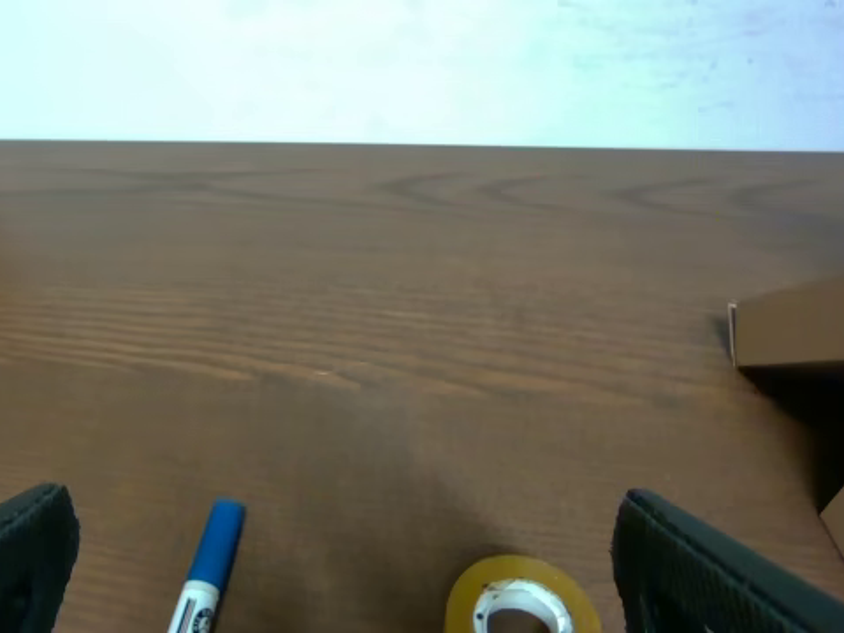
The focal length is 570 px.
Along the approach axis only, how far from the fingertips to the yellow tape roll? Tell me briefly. 8.7 cm forward.
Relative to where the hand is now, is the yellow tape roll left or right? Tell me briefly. Pretty sure it's right.
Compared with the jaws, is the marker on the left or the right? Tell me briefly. The answer is left.
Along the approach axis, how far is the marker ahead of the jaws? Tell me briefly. Roughly 9.1 cm.
